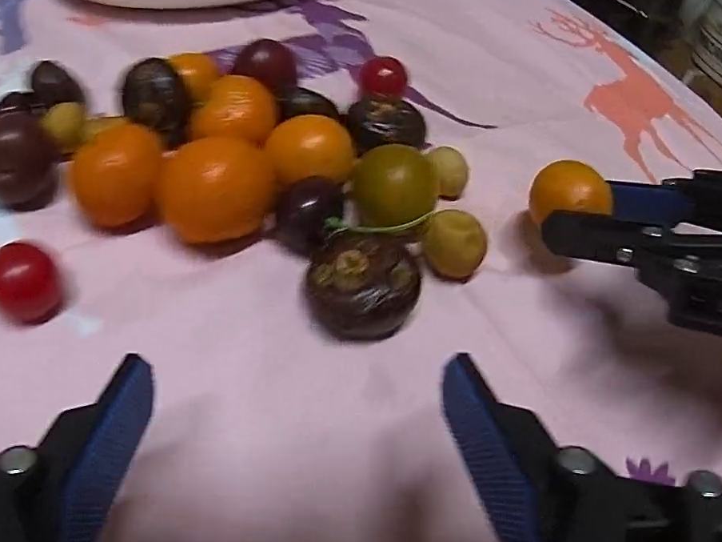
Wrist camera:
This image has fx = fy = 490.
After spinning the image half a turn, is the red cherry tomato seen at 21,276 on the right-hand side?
yes

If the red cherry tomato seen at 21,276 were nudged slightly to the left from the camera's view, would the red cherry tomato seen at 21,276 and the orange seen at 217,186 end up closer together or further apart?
further apart

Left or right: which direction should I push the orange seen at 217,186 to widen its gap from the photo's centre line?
left

